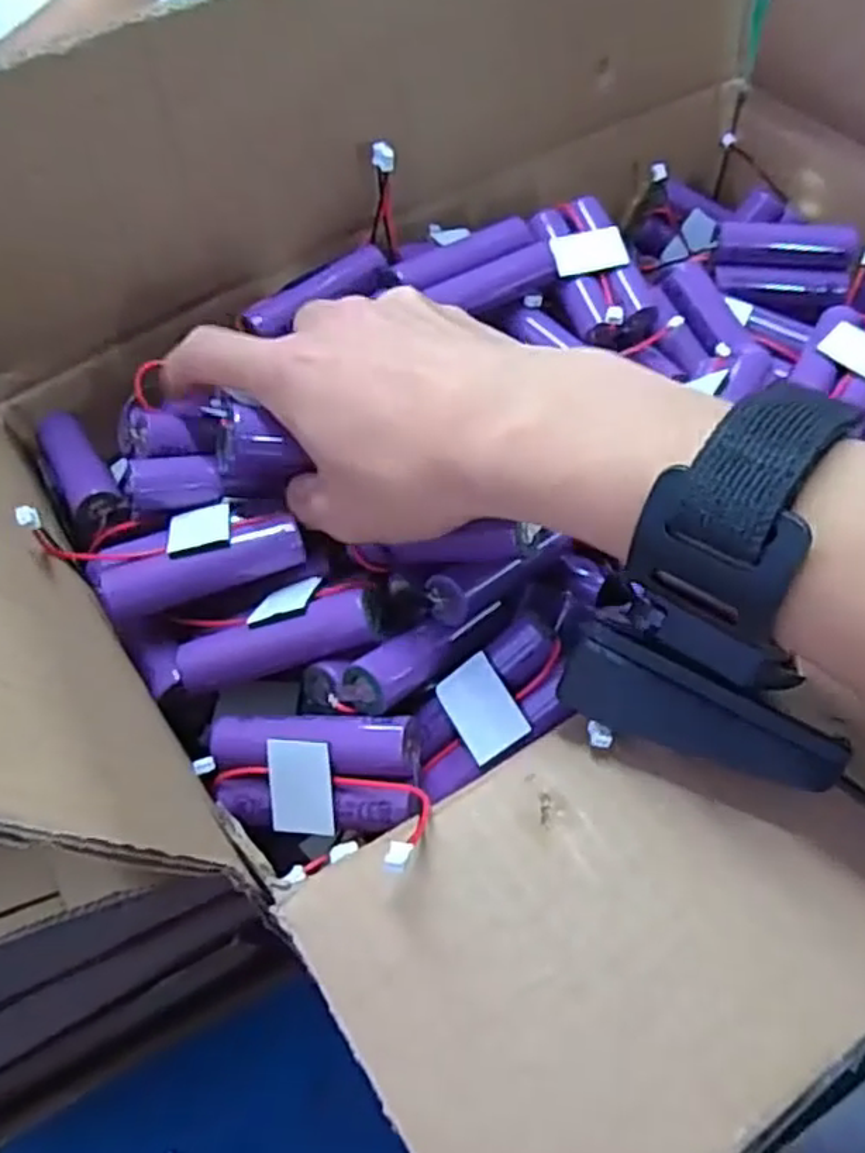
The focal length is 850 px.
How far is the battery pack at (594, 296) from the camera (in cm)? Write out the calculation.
Edge pixels: (553, 207), (631, 346)
Real span ≈ 7.0 cm
Span in the image = √((631 - 553)² + (346 - 207)²) = 159 px
Depth = focal length × real span / span in the image = 850 × 7.0 / 159 = 37.4 cm
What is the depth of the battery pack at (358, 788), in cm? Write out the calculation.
Edge pixels: (214, 780), (421, 780)
Real span ≈ 6.6 cm
Span in the image = 421 - 214 = 207 px
Depth = focal length × real span / span in the image = 850 × 6.6 / 207 = 27.1 cm
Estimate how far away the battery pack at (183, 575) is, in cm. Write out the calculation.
Edge pixels: (95, 593), (297, 526)
Real span ≈ 7.1 cm
Span in the image = √((297 - 95)² + (593 - 526)²) = 213 px
Depth = focal length × real span / span in the image = 850 × 7.1 / 213 = 28.3 cm
